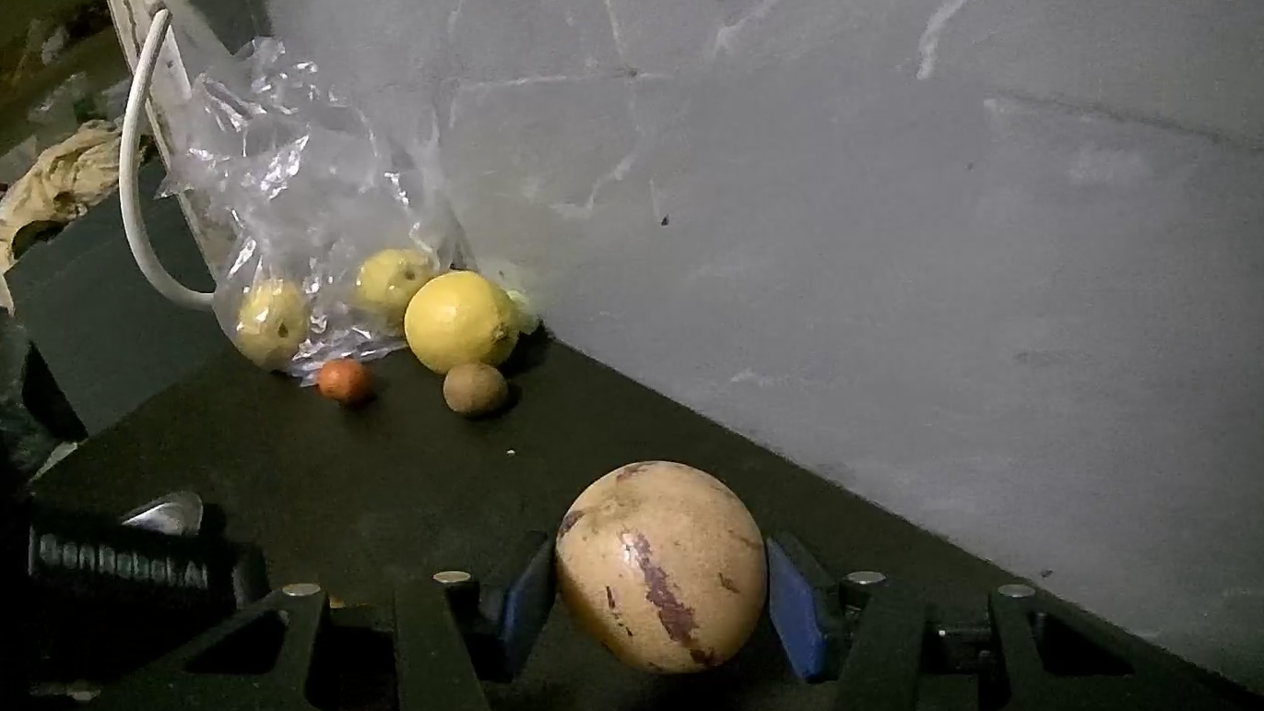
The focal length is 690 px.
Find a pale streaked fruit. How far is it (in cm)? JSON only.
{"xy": [660, 564], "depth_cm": 12.6}
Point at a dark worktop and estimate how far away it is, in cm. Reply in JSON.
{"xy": [375, 477], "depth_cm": 29.9}
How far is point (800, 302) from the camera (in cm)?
21.4
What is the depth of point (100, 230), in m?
0.796
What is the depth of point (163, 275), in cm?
51.8
